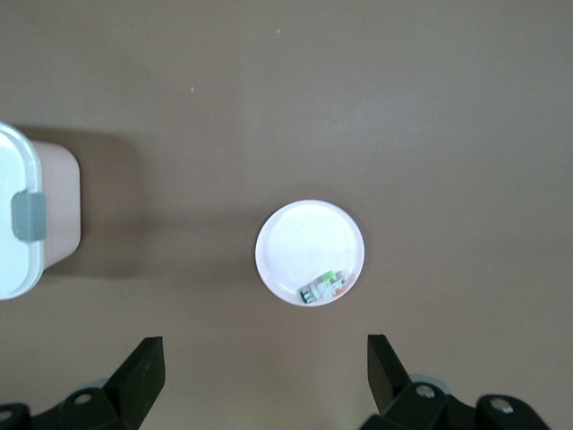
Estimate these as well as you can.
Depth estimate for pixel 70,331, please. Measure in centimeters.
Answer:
about 63.8 centimeters
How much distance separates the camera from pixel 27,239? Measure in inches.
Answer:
about 17.8 inches
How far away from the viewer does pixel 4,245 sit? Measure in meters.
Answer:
about 0.457 meters
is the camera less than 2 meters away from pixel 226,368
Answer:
yes
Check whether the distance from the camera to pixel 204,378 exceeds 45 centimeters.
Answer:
yes
